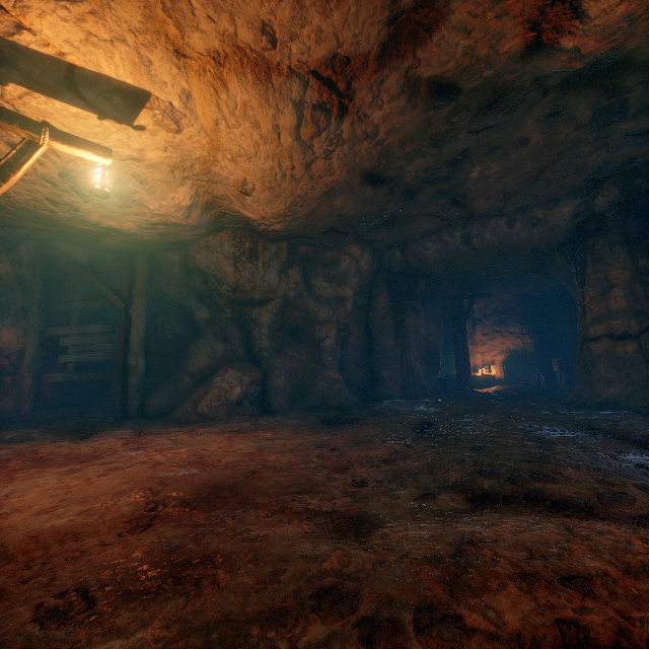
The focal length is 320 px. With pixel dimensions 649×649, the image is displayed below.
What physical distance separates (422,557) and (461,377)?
44.1ft

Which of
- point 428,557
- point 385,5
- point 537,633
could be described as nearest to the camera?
point 537,633

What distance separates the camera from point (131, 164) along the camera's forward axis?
5.93 m

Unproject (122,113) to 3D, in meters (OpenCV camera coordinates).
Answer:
(-3.02, -3.16, 4.84)

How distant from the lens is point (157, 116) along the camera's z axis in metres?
5.00

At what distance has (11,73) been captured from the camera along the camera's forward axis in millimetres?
3939

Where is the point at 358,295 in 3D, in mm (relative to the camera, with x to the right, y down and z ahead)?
(1217, -1035, 11625)

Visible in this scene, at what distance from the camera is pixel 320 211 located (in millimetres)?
7152

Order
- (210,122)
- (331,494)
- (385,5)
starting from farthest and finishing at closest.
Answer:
(210,122) > (385,5) > (331,494)

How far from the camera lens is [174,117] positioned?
5066 millimetres

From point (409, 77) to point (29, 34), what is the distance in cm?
448

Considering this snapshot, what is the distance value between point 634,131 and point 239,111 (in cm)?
683

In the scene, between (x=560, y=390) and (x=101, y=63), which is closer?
(x=101, y=63)

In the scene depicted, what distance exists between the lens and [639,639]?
3.79 feet

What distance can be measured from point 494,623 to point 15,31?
20.8 feet

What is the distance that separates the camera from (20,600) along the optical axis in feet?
5.19

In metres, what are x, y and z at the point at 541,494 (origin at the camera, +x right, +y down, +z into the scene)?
(1.76, 1.38, 2.64)

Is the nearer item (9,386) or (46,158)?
(46,158)

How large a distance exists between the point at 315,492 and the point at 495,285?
46.1 feet

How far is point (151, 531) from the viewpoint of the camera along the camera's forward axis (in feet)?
7.31

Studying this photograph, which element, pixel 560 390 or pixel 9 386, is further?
pixel 560 390

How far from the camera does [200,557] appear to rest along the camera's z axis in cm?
183

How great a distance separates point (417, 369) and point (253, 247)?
7.04 metres
